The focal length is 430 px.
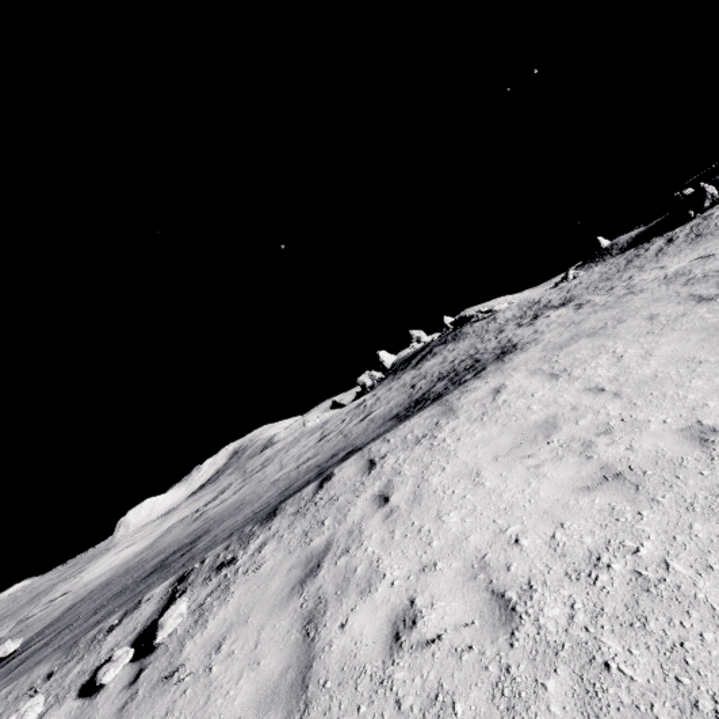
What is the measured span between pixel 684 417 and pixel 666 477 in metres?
1.34

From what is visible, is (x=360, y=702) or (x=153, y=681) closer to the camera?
(x=360, y=702)

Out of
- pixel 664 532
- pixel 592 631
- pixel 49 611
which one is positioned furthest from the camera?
pixel 49 611

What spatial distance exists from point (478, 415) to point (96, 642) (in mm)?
7781

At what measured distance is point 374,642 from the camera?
14.0 ft

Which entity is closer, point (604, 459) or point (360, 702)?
point (360, 702)

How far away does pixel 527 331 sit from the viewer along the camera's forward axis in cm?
1845

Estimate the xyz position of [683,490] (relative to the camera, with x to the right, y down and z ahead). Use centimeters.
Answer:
(331, 136, 439)

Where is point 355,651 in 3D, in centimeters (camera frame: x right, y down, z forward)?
(-4, 296, 428)

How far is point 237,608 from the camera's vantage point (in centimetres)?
598

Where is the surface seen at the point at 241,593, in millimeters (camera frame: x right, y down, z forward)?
(-1738, 3472, 6273)

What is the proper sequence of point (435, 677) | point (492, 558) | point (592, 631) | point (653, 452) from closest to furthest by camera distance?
point (592, 631) → point (435, 677) → point (492, 558) → point (653, 452)

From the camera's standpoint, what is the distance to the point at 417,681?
3.66 meters

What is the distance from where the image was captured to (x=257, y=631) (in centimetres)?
531

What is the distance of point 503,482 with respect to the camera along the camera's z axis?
5.80 meters

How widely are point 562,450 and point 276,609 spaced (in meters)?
4.41

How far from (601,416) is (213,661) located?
631 cm

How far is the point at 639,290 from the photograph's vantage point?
49.3ft

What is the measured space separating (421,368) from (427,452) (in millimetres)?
21908

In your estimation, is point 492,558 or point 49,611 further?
point 49,611

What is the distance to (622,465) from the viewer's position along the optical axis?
5.23 metres

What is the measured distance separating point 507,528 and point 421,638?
156 centimetres

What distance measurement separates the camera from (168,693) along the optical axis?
5103mm
